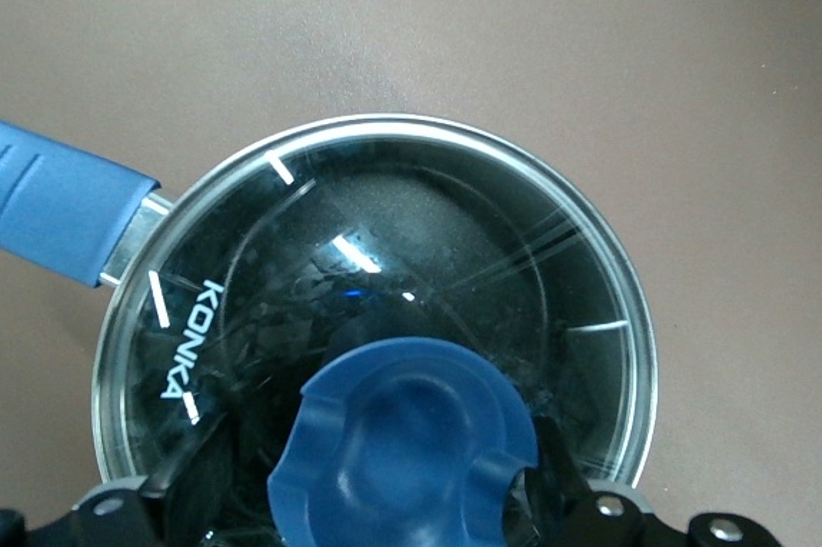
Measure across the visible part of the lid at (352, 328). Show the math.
True size ≈ 16.4 cm
Edge pixels: (95, 383), (631, 269)
Size in pixels = √((631 − 95)² + (383 − 269)²) = 548 px
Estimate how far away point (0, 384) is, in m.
0.24
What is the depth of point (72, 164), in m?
0.16
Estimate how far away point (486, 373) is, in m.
0.13
